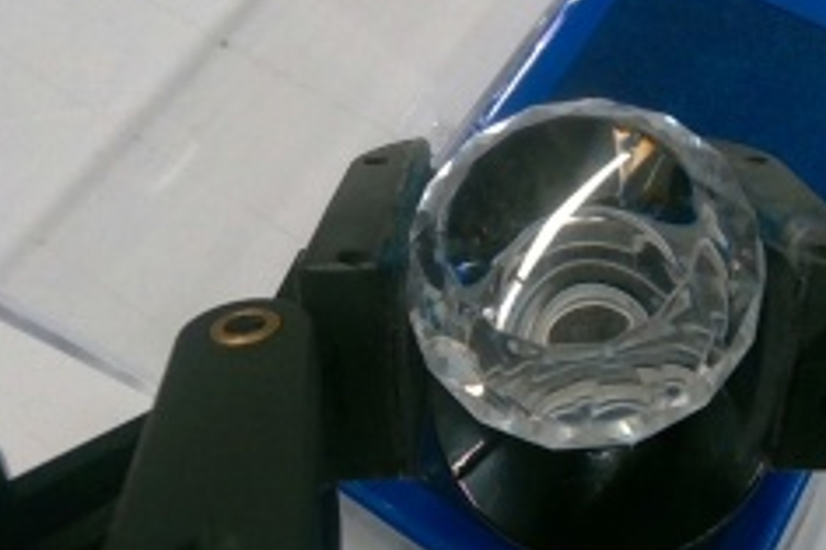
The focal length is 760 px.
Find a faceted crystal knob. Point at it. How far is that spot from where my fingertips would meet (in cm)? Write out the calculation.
Where the fingertips would meet: pixel (555, 223), depth ≈ 10.8 cm
Faceted crystal knob: pixel (596, 369), depth ≈ 8.6 cm
Ahead = object depth − fingertip depth = 8.6 − 10.8 = -2.2 cm
Right of the fingertips ≈ 0.4 cm
Down from the fingertips ≈ 1.7 cm
Straight-line distance = √(ahead² + right² + down²) = √((-2.2)² + 0.4² + 1.7²) = 2.8 cm
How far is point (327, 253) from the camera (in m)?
0.08
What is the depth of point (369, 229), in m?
0.09
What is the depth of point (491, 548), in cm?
12.0
